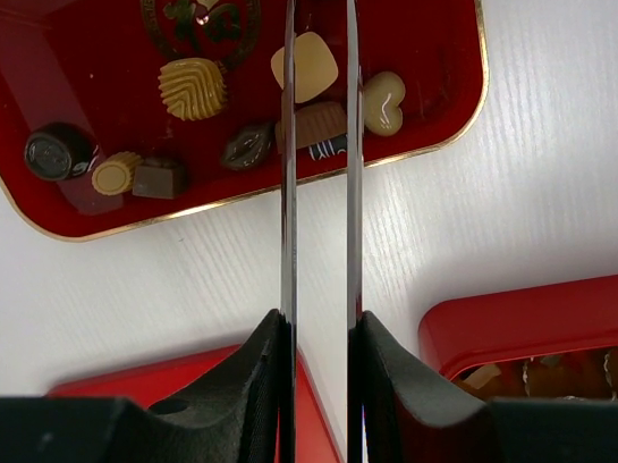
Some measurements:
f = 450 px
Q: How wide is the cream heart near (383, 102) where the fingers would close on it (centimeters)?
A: about 1.7 cm
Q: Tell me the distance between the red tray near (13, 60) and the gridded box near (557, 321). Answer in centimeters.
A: about 29.7 cm
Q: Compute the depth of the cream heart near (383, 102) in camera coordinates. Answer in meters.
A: about 0.207 m
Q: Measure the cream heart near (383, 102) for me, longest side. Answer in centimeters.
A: about 2.8 cm
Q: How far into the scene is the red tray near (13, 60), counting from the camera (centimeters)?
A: about 21.2 cm
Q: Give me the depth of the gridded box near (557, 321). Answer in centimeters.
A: about 22.5 cm
